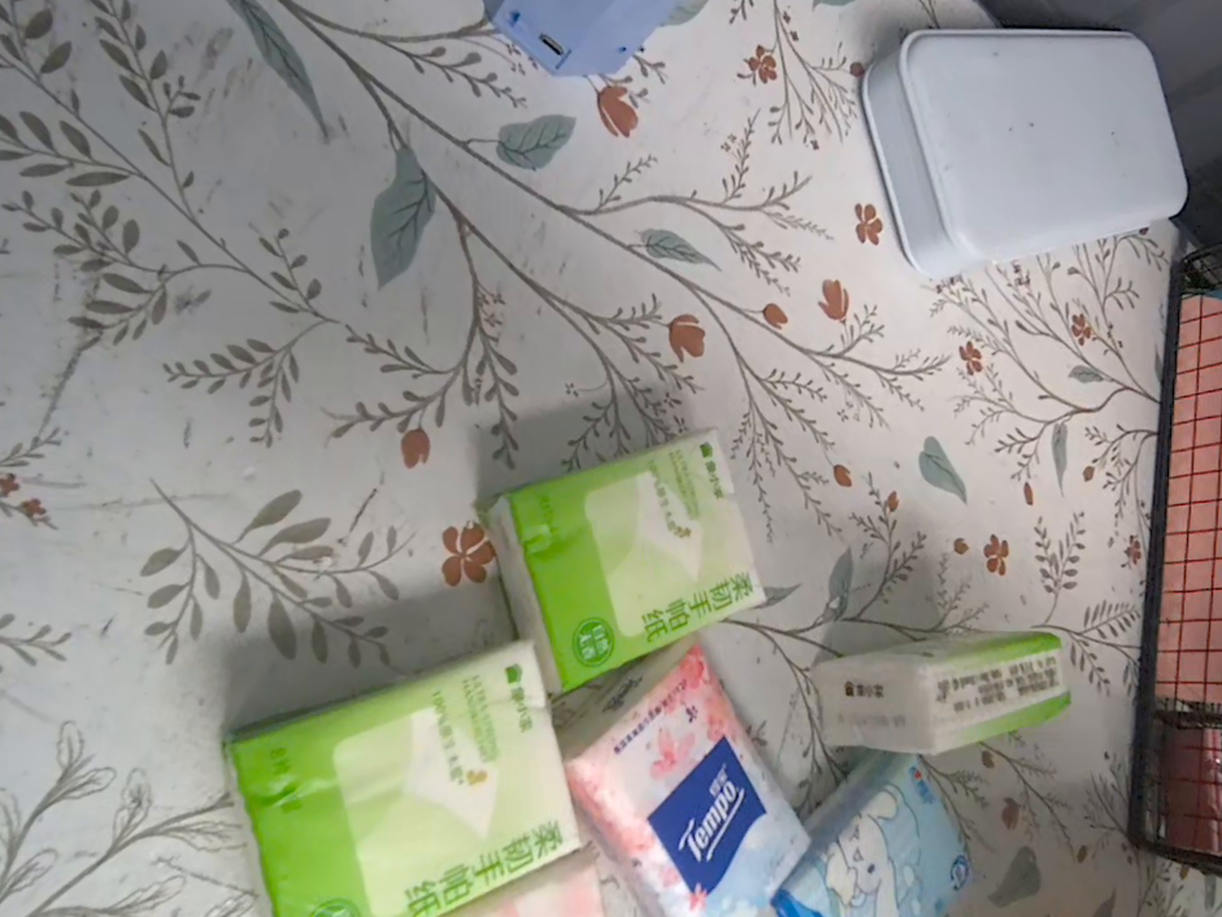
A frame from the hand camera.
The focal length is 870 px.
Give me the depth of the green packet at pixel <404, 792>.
Approx. 20.2 centimetres.

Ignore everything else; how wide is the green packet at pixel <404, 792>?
Approx. 7.0 centimetres.

